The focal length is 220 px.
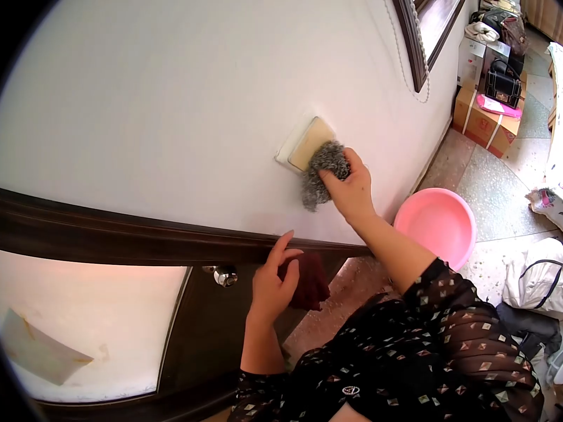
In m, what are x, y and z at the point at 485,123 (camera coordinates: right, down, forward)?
(0.992, -0.465, 0.641)

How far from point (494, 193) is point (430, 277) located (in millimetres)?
1146

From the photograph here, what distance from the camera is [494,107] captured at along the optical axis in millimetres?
551

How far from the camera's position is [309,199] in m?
0.315

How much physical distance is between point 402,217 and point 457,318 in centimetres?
65.2

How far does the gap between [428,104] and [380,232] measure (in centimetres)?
59.1

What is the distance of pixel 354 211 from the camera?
0.278 metres

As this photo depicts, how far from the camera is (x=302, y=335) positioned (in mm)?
1322

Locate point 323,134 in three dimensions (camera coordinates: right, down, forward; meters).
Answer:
(0.057, -0.110, 0.290)

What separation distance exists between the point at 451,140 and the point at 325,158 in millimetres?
1206

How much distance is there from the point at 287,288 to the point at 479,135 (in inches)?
50.66

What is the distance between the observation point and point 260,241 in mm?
325

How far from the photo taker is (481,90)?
0.602m

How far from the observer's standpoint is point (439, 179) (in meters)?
0.967

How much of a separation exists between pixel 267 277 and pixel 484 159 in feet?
4.437

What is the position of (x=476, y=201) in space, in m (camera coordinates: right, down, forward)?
(1.053, -0.067, 0.824)

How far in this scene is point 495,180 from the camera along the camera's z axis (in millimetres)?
759

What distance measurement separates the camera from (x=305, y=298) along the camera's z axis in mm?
317
